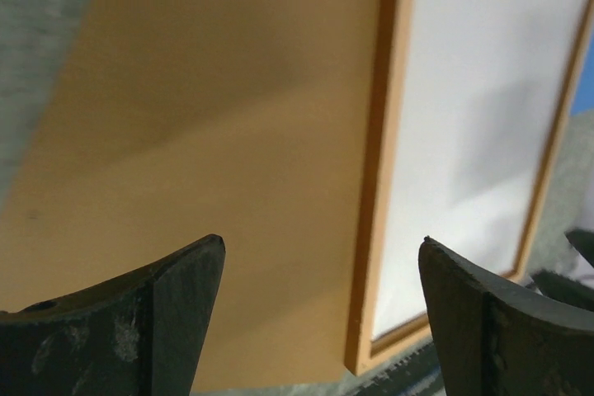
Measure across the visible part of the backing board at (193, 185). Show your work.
Actual size ≈ 21.6 cm
Opposite edges: (19, 169), (358, 202)
Size in pixels = √((358 − 19)² + (202 − 169)²) = 341 px
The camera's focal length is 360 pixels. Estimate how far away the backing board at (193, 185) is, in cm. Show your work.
Distance = focal length × actual size ÷ size in pixels = 360 × 21.6 ÷ 341 = 22.8 cm
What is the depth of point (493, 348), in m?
0.079
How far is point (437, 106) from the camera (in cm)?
32.6
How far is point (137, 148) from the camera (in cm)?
19.3
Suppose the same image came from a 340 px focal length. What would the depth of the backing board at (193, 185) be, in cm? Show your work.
Distance = focal length × actual size ÷ size in pixels = 340 × 21.6 ÷ 341 = 21.5 cm
